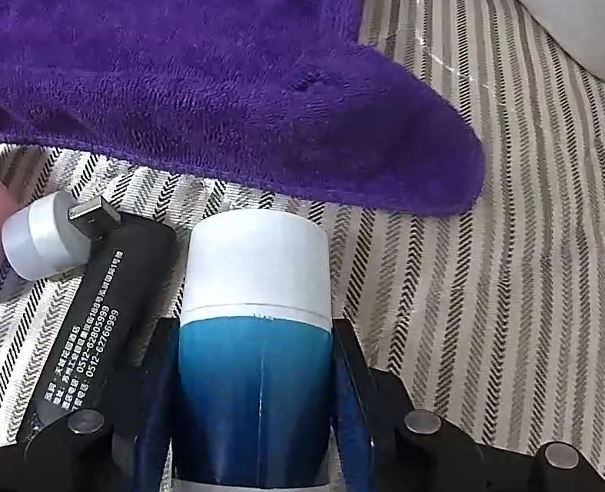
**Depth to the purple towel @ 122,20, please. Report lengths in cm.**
17.4 cm

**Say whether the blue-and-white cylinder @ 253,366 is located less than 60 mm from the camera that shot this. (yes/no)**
No

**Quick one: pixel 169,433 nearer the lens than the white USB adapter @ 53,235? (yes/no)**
Yes

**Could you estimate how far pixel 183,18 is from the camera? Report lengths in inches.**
6.9 in

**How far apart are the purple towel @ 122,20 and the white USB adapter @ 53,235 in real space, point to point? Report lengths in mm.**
110 mm

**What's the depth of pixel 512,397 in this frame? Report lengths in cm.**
12.7 cm

